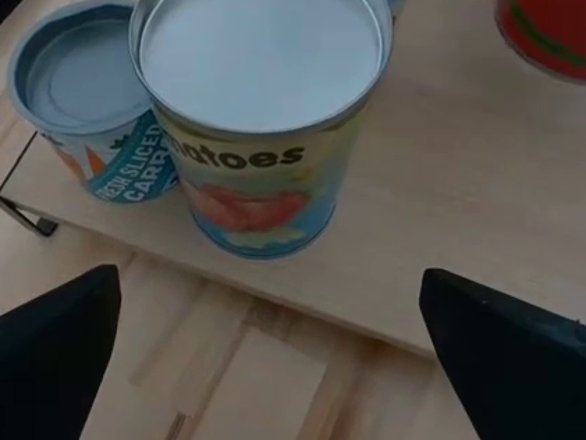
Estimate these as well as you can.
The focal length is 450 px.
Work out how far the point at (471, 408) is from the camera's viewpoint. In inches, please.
around 3.7 in
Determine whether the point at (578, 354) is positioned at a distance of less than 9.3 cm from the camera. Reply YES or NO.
YES
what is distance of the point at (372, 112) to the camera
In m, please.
around 0.227 m
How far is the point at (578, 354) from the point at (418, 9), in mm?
around 227 mm
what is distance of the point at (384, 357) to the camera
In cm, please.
around 22.5 cm
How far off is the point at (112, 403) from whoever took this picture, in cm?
around 20.8 cm
